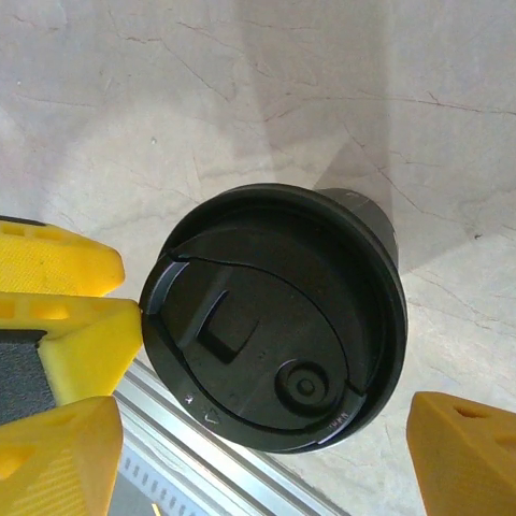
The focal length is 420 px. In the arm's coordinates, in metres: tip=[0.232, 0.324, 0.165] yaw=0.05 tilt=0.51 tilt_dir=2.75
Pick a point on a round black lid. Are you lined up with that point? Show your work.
Round black lid: at (272, 333)
Going straight down, the gripper lands at: (310, 360)
Offset right in the image ~ -0.012 m
Offset up in the image ~ 0.006 m
Image right, in the arm's axes = (cos(yaw), sin(yaw)) = (cos(0.05), sin(0.05)) = (0.999, 0.050)
Image up, in the arm's axes = (-sin(yaw), cos(yaw)) = (-0.050, 0.999)
Move = offset right * image right + offset up * image up = -0.012 * (0.999, 0.050) + 0.006 * (-0.050, 0.999) = (-0.012, 0.005) m
Goal = tip + move = (0.232, 0.324) + (-0.012, 0.005) = (0.220, 0.329) m
Distance to move = sqrt((-0.012)**2 + 0.005**2) = 0.013 m
Lined up (within 0.02 m)? 0.013 < 0.02, so yes
